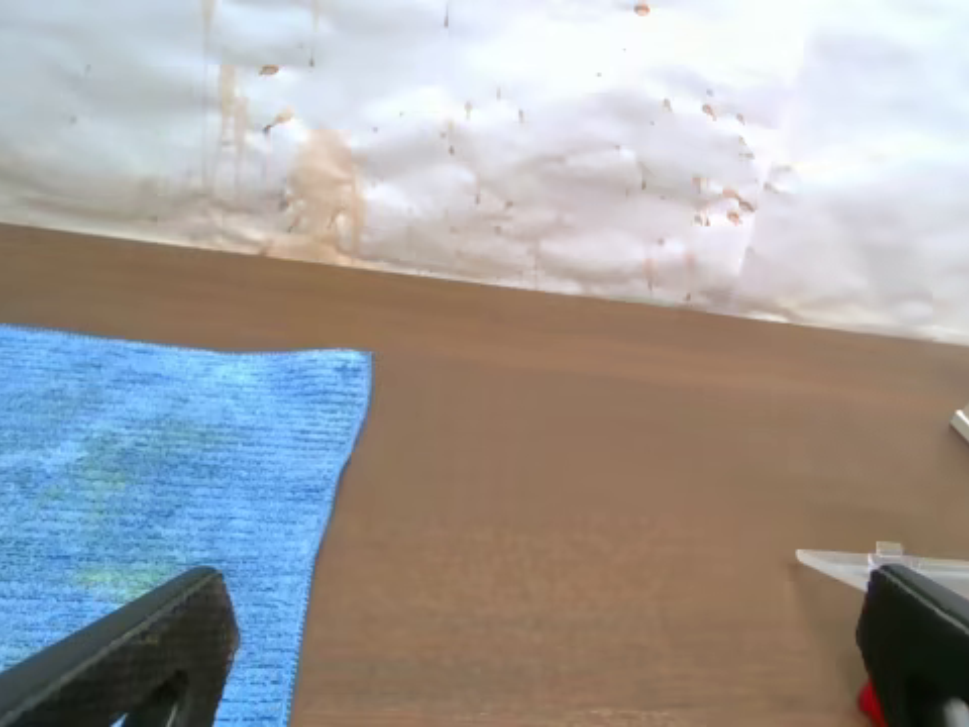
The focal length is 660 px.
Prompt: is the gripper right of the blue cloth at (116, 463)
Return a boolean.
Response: true

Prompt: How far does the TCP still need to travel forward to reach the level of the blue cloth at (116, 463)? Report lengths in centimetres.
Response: approximately 19.6 cm

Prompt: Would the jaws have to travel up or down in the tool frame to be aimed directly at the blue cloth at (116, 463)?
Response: down

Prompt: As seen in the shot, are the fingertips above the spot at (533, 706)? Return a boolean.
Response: true

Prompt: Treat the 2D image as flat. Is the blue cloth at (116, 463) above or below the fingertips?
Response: above

